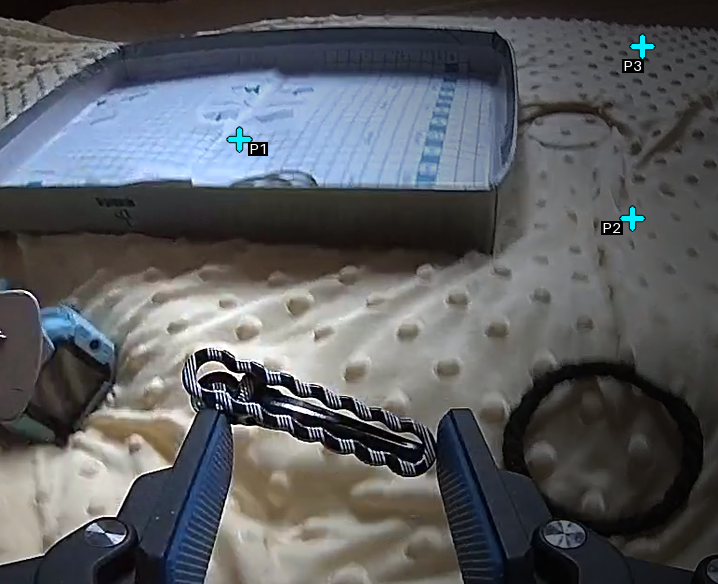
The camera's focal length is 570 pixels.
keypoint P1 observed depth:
35 cm
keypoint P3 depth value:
42 cm
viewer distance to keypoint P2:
25 cm
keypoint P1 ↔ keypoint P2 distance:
24 cm
